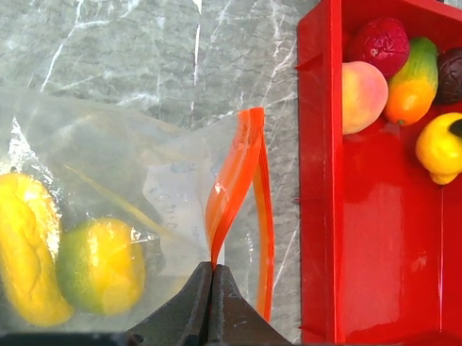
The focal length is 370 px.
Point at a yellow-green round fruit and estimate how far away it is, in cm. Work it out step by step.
Location: (101, 269)
Edges: (100, 219), (100, 313)
Size in the image = 313 - 219 = 94 px
Real size ~ 7.0 cm
Distance from the camera = focal length * real size / size in the image = 370 * 7.0 / 94 = 27.6 cm
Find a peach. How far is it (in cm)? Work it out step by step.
Location: (365, 84)
Edges: (365, 62), (365, 127)
Size in the image = 127 - 62 = 65 px
Real size ~ 6.5 cm
Distance from the camera = focal length * real size / size in the image = 370 * 6.5 / 65 = 37.0 cm
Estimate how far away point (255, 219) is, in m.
0.398
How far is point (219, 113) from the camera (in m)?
0.375
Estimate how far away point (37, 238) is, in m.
0.264
